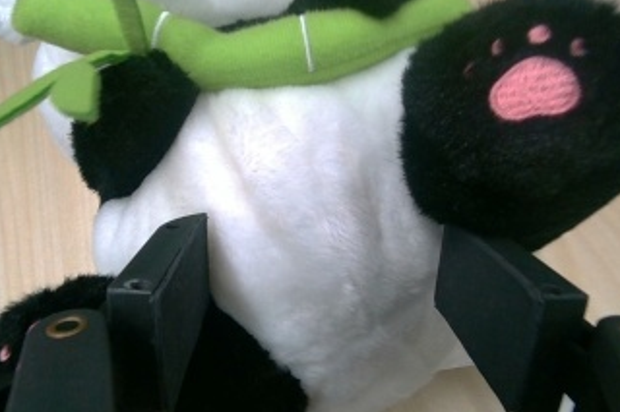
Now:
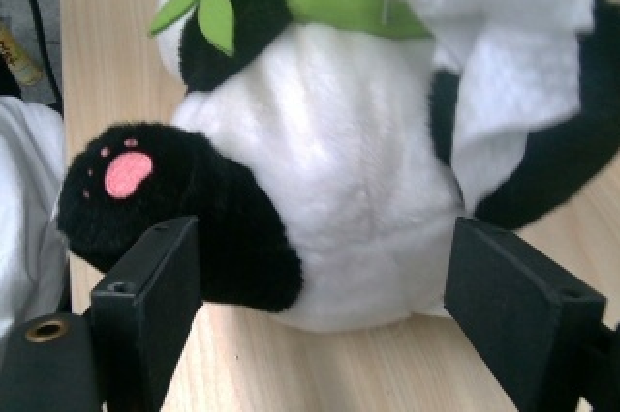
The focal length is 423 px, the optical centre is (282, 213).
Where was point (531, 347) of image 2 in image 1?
on the gripper
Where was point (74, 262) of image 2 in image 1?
hidden
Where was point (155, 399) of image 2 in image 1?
on the gripper
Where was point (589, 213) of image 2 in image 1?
[587, 250]
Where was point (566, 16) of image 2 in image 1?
moved
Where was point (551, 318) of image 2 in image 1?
on the gripper
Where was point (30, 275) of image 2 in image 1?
out of view
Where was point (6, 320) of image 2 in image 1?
out of view
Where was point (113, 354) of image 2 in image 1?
on the gripper
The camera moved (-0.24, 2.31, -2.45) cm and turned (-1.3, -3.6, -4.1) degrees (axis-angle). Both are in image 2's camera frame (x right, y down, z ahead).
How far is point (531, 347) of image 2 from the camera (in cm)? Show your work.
Match in image 1: it moves with the camera, so can't triangulate
Estimated depth ≈ 6.4 cm
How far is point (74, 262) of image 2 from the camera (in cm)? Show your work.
Match in image 1: hidden, so can't triangulate
Estimated depth ≈ 21.9 cm
